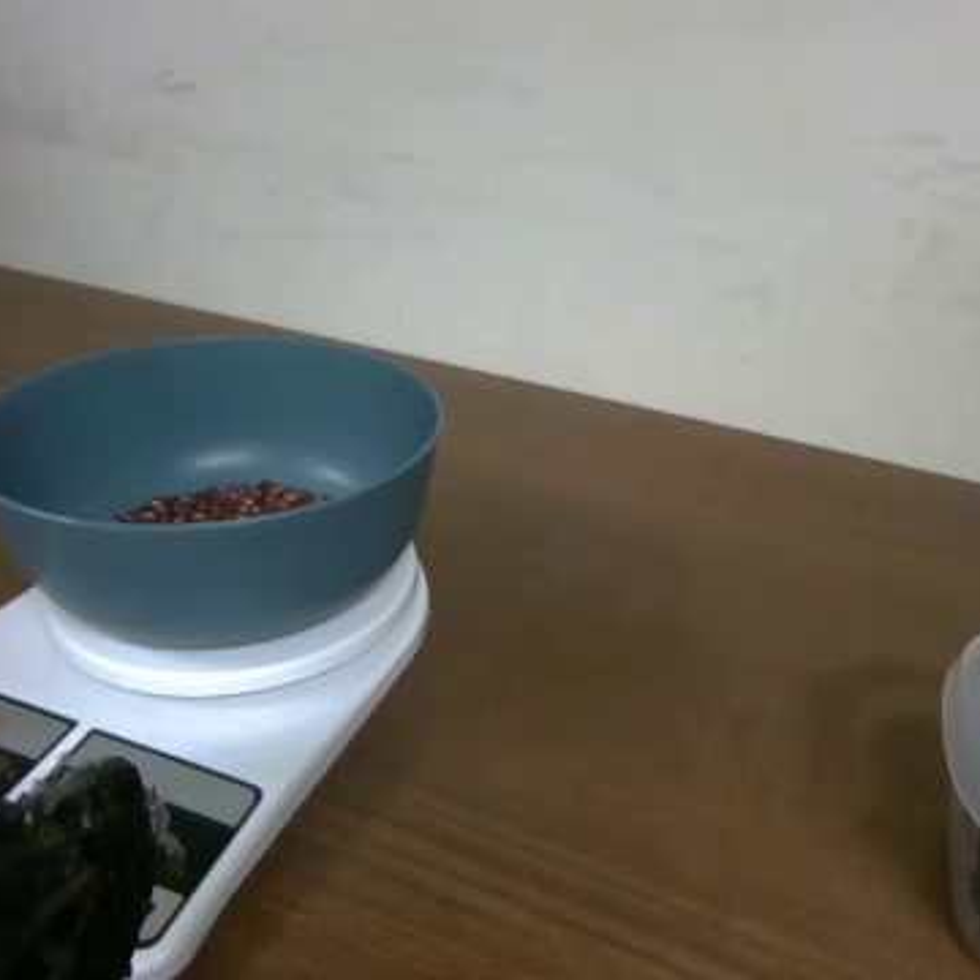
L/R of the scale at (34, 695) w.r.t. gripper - left
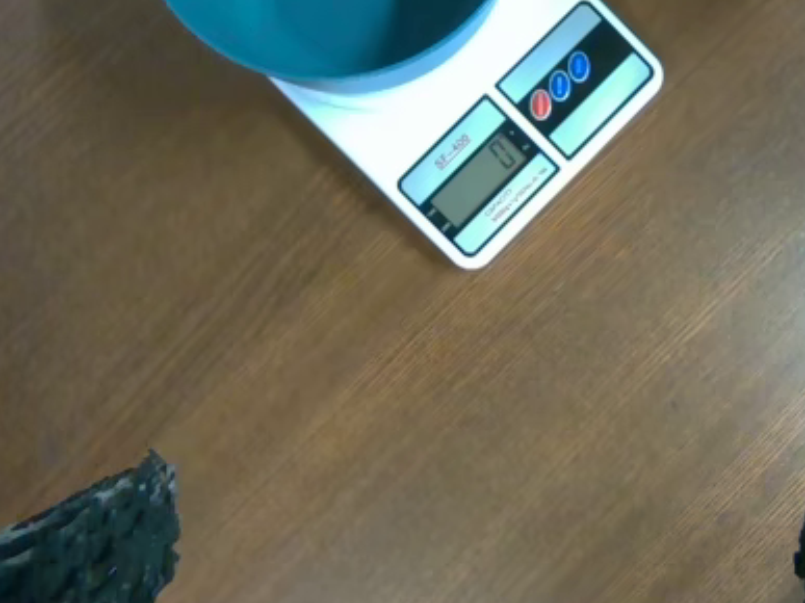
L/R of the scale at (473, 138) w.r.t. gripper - left
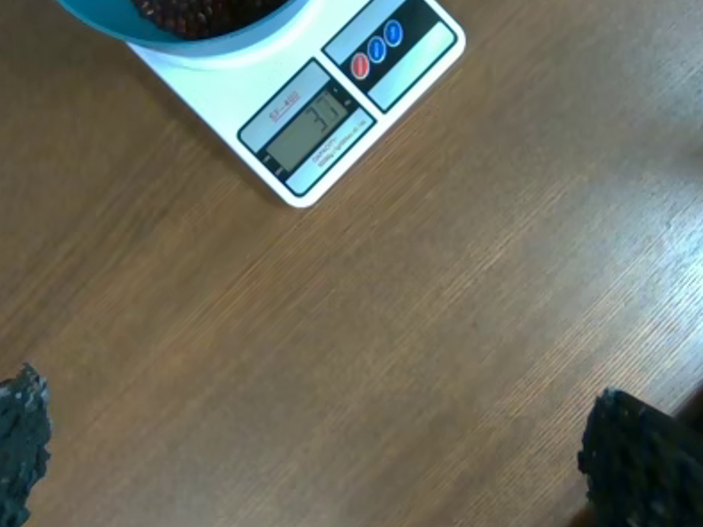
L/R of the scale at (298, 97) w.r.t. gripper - left
